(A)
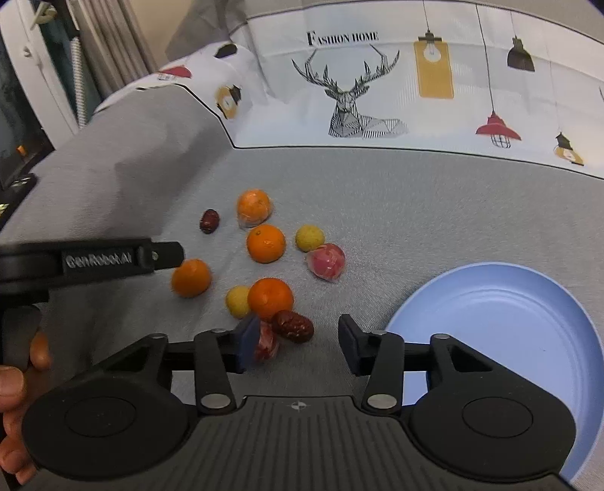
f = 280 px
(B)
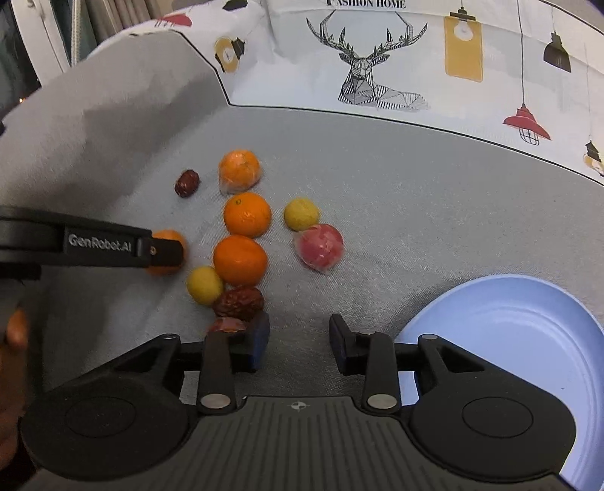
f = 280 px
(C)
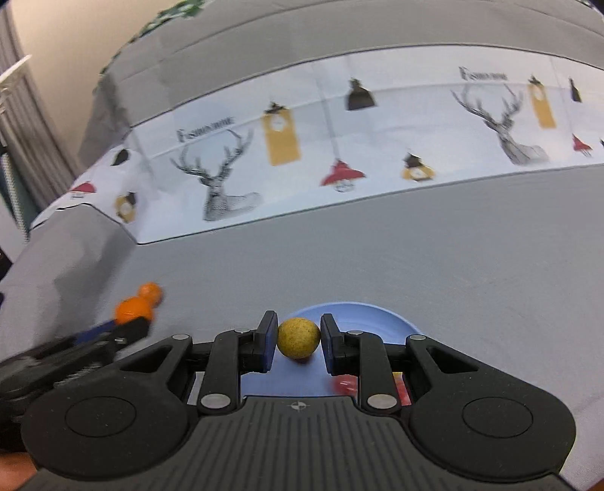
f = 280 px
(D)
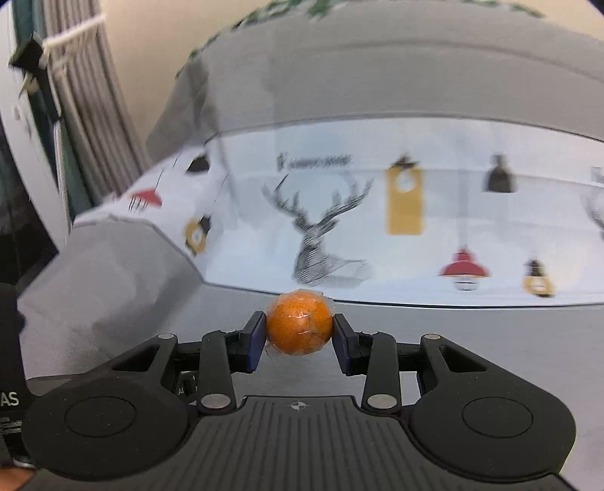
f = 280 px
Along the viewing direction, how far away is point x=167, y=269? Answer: 0.386 metres
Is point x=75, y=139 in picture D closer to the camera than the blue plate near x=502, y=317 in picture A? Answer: no
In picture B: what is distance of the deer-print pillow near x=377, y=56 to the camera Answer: 0.335 metres
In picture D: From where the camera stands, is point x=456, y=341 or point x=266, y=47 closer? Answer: point x=456, y=341
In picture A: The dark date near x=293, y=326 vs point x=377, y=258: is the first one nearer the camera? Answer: yes
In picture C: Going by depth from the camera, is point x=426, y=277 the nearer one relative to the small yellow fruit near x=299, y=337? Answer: no
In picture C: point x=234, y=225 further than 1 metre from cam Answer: no
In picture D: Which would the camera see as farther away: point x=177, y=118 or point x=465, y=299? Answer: point x=177, y=118
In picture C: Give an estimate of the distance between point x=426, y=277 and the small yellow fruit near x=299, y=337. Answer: 0.237 metres
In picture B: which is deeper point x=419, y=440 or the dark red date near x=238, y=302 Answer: the dark red date near x=238, y=302
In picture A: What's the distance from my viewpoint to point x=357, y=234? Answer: 0.277 metres
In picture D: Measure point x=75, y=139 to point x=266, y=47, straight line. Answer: 0.580 metres
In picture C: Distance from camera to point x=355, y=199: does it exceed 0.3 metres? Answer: yes
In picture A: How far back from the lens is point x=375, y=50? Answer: 0.380 metres
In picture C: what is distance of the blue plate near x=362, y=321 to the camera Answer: 0.280 metres
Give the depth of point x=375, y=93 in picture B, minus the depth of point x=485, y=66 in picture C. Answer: -0.061 metres
